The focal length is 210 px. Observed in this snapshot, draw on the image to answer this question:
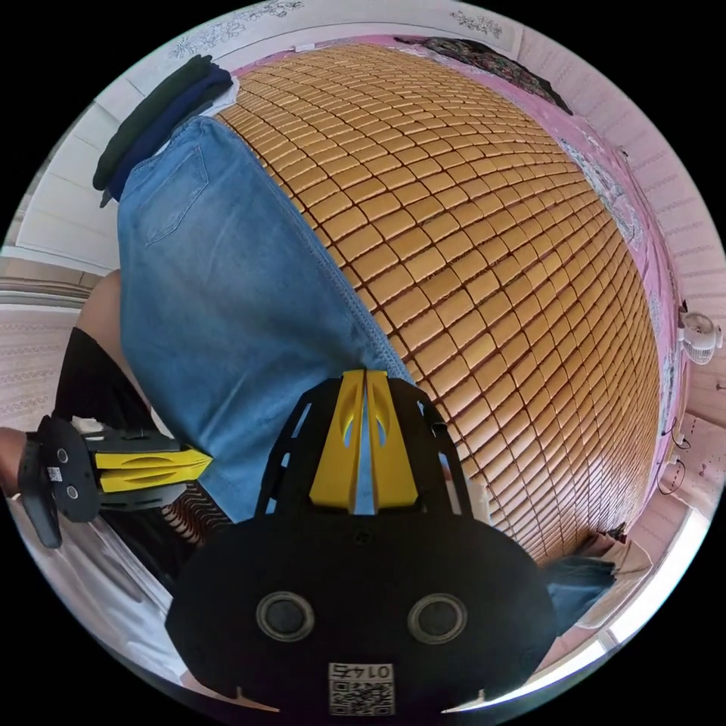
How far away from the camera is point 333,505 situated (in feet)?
0.186

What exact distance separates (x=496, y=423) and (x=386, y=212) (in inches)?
9.87

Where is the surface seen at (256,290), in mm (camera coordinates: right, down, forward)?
(-97, -72, 171)

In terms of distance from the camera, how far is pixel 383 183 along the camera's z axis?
0.177 metres

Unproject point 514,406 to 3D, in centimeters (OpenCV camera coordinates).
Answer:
(17.0, 4.0, 20.1)

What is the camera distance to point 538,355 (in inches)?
7.82

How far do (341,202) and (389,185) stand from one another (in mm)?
58

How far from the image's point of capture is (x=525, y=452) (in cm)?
20.4

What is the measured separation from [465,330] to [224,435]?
26.6cm

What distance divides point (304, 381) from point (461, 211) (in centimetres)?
24.5

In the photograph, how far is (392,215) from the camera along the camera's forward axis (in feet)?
0.591

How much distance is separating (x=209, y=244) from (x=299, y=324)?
140 millimetres

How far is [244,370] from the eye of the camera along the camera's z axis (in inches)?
7.00

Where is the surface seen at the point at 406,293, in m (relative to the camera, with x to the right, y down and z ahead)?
(0.040, -0.071, 0.186)

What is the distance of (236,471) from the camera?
0.621 ft

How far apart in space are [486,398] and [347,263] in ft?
0.634

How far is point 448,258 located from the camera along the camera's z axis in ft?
0.610

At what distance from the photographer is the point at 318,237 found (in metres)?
0.178
